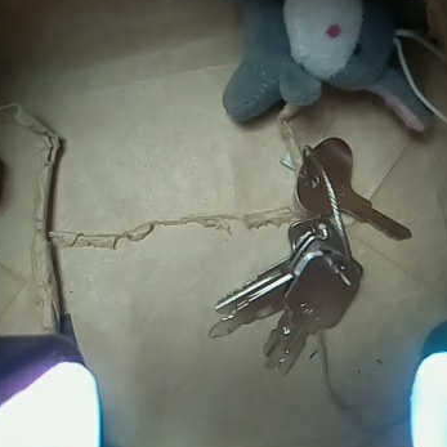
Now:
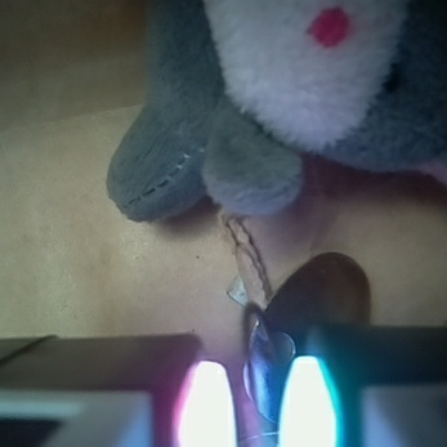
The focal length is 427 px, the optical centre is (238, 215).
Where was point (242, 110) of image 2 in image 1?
[297, 61]
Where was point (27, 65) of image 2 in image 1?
[160, 42]
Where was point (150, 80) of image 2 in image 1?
[246, 50]
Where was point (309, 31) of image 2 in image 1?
[326, 32]
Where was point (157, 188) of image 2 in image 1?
[250, 101]
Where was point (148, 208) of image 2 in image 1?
[245, 111]
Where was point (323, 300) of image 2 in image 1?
[327, 161]
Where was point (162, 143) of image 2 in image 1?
[253, 80]
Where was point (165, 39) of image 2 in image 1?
[257, 31]
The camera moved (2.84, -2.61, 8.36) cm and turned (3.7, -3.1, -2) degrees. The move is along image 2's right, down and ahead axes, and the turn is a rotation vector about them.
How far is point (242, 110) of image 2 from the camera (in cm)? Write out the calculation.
Match in image 1: (297, 61)
Lens distortion: small
Without the rotation = (297, 61) rotated by (-3.7, 3.1, 2) degrees = (324, 93)
Disparity in x = 324 - 242 = 82 px
Pixels from centre = 324 - 238 = 86 px
Depth = (focal length * move right - pixels from centre * move ahead) / disparity = (427 * 2.84 - 86 * 8.36) / 82 = (1212.68 - 718.96) / 82 = 493.72 / 82 = 6.0 cm
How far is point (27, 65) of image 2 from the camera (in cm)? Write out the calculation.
Match in image 1: (160, 42)
Lens distortion: too large to triangulate
Depth by eye ≈ 9.5 cm
